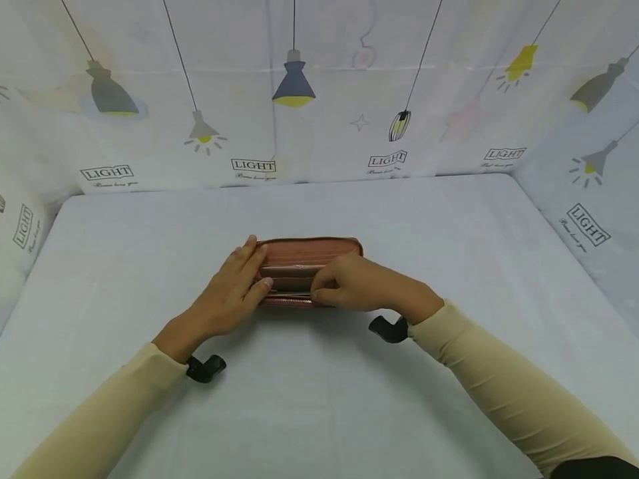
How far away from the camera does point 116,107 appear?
1.722 ft

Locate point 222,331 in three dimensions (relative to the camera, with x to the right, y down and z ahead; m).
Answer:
(-0.121, 0.127, 0.398)

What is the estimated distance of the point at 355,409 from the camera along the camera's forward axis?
17.63 inches

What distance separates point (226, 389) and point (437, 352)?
292mm

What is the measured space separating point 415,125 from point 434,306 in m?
0.437

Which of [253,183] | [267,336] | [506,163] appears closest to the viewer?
[267,336]

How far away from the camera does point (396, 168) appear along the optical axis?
74.6cm

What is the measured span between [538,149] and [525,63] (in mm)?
237

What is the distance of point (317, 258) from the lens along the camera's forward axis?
1.710ft

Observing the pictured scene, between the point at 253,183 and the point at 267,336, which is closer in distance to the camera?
the point at 267,336

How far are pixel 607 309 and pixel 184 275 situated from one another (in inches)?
28.52

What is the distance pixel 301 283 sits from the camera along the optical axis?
49.5 cm

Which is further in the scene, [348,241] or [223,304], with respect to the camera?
[348,241]

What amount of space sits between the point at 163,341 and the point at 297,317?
0.676ft

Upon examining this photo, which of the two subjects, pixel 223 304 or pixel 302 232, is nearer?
pixel 223 304

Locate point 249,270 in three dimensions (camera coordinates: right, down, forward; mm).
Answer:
(-100, 48, 455)

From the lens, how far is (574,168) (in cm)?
64.6

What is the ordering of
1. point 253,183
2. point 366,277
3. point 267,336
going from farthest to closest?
point 253,183 > point 267,336 > point 366,277

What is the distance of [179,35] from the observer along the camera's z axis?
0.454m

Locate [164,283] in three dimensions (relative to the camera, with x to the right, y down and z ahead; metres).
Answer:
(-0.271, 0.085, 0.555)

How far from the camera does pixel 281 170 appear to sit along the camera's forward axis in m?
0.682

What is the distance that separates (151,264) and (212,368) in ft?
0.900

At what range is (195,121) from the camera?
1.881 ft
